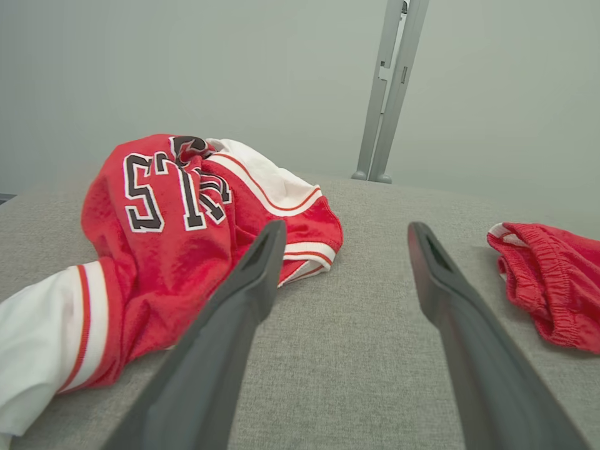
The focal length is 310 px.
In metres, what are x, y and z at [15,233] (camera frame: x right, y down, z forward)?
(-0.265, 0.008, 0.307)

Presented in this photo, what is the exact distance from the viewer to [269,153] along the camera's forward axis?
0.772 m

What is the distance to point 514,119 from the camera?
2.187ft

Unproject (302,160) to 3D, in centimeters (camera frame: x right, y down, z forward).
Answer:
(0.7, -16.4, 77.7)

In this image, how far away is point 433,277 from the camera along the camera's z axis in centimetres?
7.8

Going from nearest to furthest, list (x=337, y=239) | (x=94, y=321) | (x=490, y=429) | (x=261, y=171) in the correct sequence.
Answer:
(x=490, y=429), (x=94, y=321), (x=337, y=239), (x=261, y=171)

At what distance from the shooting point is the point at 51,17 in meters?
0.633

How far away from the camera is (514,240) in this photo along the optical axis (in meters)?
0.269

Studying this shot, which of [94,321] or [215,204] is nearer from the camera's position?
[94,321]

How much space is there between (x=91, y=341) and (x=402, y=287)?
0.721 feet

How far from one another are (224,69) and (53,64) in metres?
0.368

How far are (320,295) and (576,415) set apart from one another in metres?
0.195

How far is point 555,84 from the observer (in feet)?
2.008

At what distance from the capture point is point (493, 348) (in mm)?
58

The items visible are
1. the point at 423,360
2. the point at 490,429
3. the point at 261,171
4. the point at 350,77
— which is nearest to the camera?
the point at 490,429

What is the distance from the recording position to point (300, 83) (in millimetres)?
673

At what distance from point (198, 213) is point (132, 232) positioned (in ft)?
0.152

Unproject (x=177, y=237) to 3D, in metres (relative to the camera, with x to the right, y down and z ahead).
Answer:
(-0.080, 0.008, 0.211)

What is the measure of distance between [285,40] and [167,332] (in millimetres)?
628

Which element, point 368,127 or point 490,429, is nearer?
point 490,429

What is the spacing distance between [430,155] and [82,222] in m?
0.722

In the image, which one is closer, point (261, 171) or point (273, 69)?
point (261, 171)

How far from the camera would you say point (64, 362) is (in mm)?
164
